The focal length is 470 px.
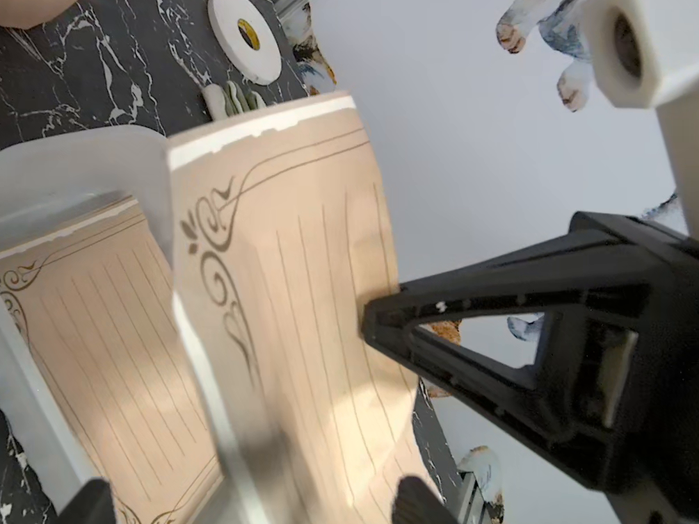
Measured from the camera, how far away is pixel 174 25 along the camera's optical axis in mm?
436

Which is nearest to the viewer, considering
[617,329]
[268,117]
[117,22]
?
[268,117]

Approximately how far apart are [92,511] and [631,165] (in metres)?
0.661

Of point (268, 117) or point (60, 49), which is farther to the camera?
point (60, 49)

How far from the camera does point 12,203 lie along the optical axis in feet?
0.681

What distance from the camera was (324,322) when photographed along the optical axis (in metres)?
0.146

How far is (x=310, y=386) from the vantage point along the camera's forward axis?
14.1 centimetres

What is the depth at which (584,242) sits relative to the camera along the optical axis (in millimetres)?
163

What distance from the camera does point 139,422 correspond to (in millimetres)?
260

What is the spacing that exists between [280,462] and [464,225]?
1.976 ft

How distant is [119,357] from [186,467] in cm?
7.6

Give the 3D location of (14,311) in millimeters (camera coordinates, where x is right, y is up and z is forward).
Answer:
(-172, -24, 212)

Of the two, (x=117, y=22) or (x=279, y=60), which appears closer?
(x=117, y=22)

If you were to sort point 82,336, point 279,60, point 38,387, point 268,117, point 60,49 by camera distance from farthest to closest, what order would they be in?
point 279,60
point 60,49
point 82,336
point 38,387
point 268,117

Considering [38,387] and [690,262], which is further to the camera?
[38,387]

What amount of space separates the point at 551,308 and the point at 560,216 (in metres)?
0.541

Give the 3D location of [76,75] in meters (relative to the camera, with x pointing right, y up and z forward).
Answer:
(-0.203, 0.131, 0.310)

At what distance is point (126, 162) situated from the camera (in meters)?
0.271

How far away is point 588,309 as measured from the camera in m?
0.143

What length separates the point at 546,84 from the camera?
0.624 m

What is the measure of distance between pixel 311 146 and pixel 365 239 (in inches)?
1.46

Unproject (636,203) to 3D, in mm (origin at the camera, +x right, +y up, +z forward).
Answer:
(320, 65, 615)

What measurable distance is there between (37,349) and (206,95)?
11.83 inches
